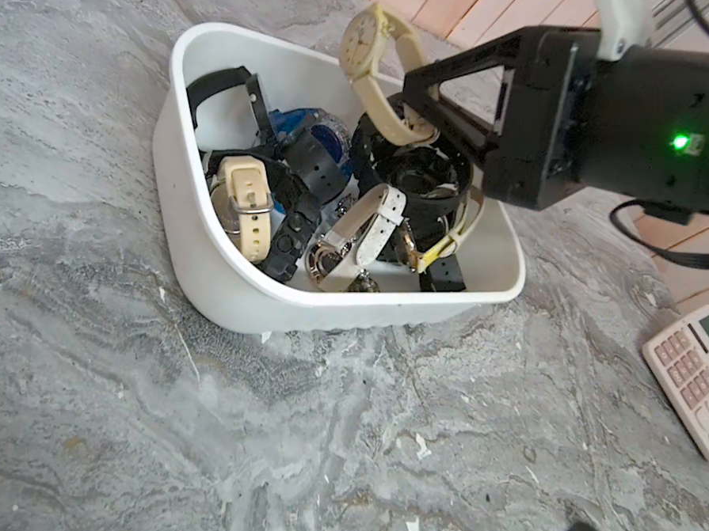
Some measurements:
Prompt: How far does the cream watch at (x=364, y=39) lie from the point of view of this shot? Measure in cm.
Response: 26.4

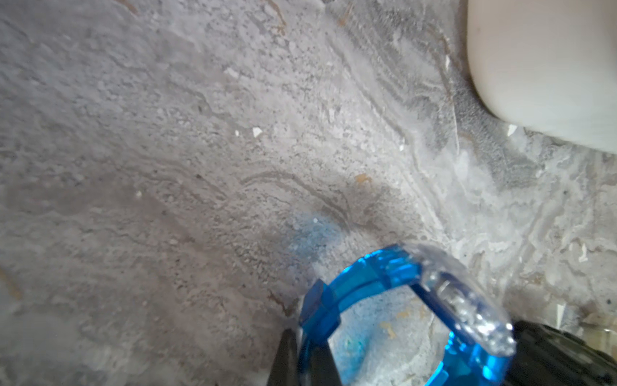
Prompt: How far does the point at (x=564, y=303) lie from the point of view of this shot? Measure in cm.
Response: 17.2

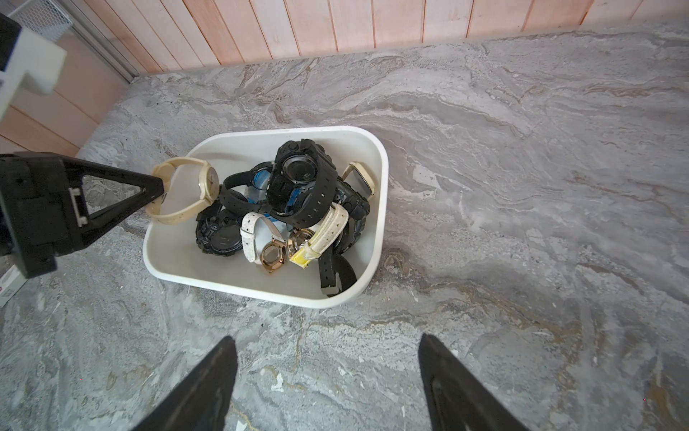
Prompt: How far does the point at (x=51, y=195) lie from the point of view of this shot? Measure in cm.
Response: 15.5

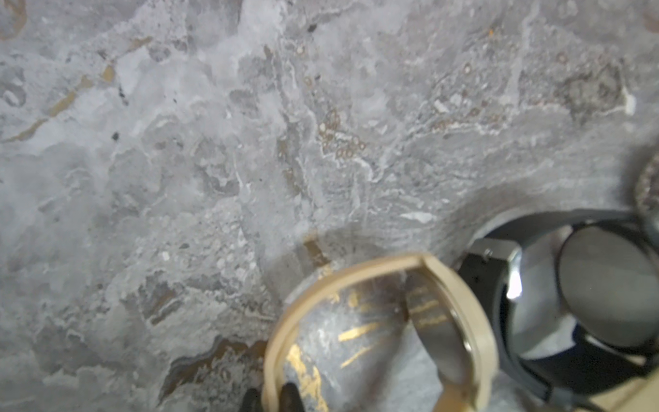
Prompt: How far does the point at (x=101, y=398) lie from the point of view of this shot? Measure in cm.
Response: 7.9

